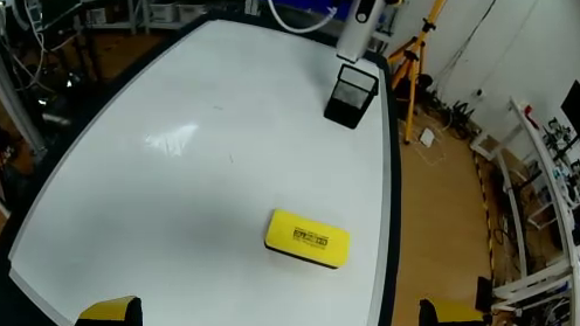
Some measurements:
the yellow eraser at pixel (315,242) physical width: 51 mm
